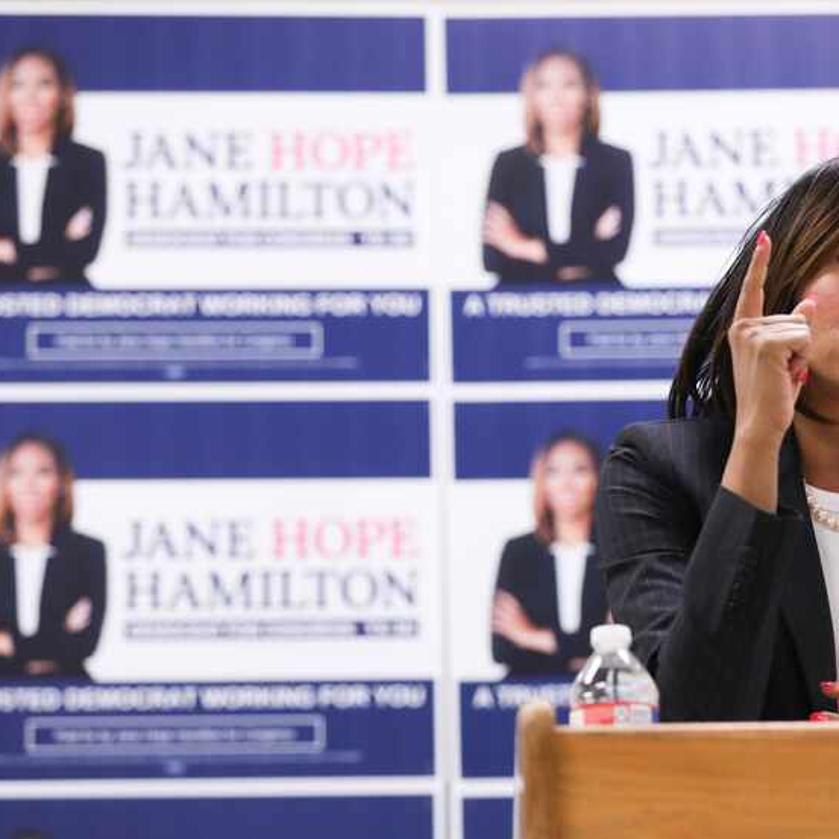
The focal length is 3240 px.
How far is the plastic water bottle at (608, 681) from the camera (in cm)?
313.5
